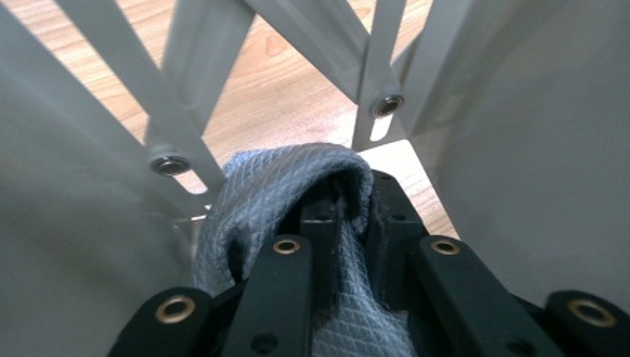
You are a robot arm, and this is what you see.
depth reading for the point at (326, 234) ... 8 centimeters.
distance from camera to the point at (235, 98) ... 16 centimeters.
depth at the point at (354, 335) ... 8 centimeters.
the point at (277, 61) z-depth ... 17 centimeters.
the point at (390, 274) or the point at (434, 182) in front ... The point at (390, 274).
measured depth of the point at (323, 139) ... 15 centimeters.
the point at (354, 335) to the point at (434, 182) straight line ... 8 centimeters.
